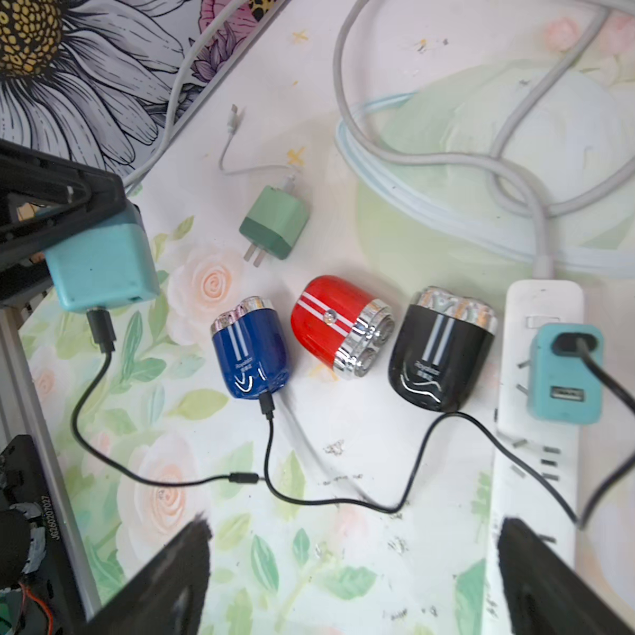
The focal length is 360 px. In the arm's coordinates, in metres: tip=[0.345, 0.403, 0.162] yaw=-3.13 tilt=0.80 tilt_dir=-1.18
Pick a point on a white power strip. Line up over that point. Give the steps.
White power strip: pixel (537, 451)
Where the gripper would land: (438, 479)
Error right in the image ≈ 0.056 m
Error up in the image ≈ 0.017 m
Image right, in the arm's axes = (cos(yaw), sin(yaw)) = (cos(-3.13), sin(-3.13)) = (-1.000, -0.012)
Image up, in the arm's axes = (-sin(yaw), cos(yaw)) = (0.012, -1.000)
Move = error right · image right + error up · image up = 0.056 · (-1.000, -0.012) + 0.017 · (0.012, -1.000) = (-0.056, -0.018) m
Target = tip + move = (0.345, 0.403) + (-0.056, -0.018) = (0.289, 0.385) m
Distance to move = √((-0.056)² + (-0.018)²) = 0.059 m
Lined up before the move (within 0.02 m)? 0.059 ≥ 0.02, so no
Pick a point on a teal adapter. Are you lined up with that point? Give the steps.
Teal adapter: pixel (564, 374)
Where the gripper would land: (438, 479)
Error right in the image ≈ 0.067 m
Error up in the image ≈ 0.049 m
Image right, in the arm's axes = (cos(yaw), sin(yaw)) = (cos(-3.13), sin(-3.13)) = (-1.000, -0.012)
Image up, in the arm's axes = (-sin(yaw), cos(yaw)) = (0.012, -1.000)
Move = error right · image right + error up · image up = 0.067 · (-1.000, -0.012) + 0.049 · (0.012, -1.000) = (-0.066, -0.050) m
Target = tip + move = (0.345, 0.403) + (-0.066, -0.050) = (0.279, 0.353) m
Distance to move = √((-0.066)² + (-0.050)²) = 0.083 m
Lined up (within 0.02 m)? 0.083 ≥ 0.02, so no
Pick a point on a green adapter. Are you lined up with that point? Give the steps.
Green adapter: pixel (275, 230)
Where the gripper would land: (438, 479)
Error right in the image ≈ -0.117 m
Error up in the image ≈ 0.175 m
Image right, in the arm's axes = (cos(yaw), sin(yaw)) = (cos(-3.13), sin(-3.13)) = (-1.000, -0.012)
Image up, in the arm's axes = (-sin(yaw), cos(yaw)) = (0.012, -1.000)
Move = error right · image right + error up · image up = -0.117 · (-1.000, -0.012) + 0.175 · (0.012, -1.000) = (0.119, -0.174) m
Target = tip + move = (0.345, 0.403) + (0.119, -0.174) = (0.464, 0.229) m
Distance to move = √(0.119² + (-0.174)²) = 0.211 m
Lined up (within 0.02 m)? 0.211 ≥ 0.02, so no
